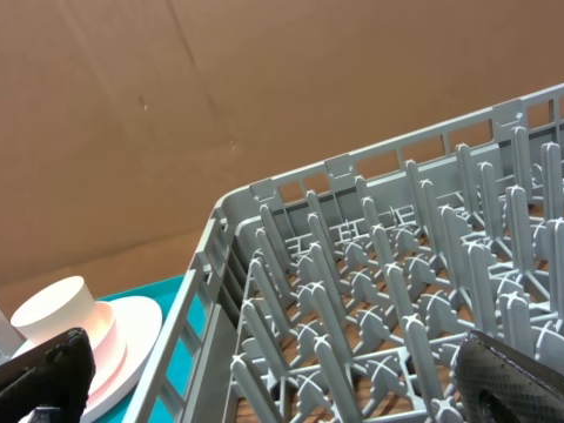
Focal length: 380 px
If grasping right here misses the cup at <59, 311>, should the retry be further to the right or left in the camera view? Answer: Left
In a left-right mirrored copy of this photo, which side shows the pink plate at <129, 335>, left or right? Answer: Right
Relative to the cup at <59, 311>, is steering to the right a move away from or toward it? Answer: Away from
